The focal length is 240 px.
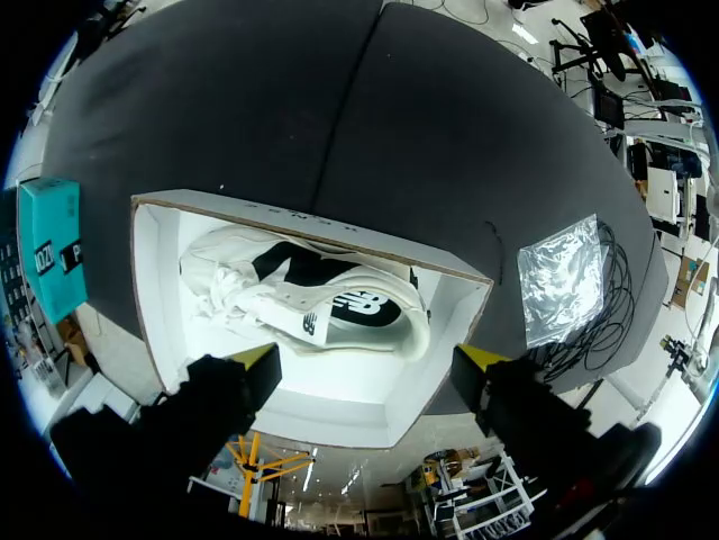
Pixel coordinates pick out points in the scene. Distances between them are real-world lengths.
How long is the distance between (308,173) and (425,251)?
15.8cm

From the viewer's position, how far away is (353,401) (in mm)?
364

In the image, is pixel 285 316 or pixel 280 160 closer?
pixel 285 316

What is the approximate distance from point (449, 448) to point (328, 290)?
2.720 metres

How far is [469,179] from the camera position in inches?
10.58

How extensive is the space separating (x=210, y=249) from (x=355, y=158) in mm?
191

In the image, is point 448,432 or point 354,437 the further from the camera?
point 448,432

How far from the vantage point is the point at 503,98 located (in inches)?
9.17

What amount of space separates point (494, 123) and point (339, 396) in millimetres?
486

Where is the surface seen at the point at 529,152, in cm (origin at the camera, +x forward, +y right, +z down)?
(25.9, 24.9, -16.8)

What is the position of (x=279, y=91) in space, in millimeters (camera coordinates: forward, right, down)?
(218, -102, -211)

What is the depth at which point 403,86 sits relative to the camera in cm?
22.8

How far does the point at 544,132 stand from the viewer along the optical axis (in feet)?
0.818

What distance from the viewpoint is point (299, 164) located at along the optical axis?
251mm

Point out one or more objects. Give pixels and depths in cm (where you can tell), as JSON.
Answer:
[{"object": "crumpled clear plastic bag", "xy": [557, 277]}, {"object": "white shoebox", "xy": [449, 336], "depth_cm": 24.7}]

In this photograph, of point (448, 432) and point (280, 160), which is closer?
point (280, 160)

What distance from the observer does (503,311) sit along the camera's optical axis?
0.334 metres

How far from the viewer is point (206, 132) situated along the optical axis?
0.729ft
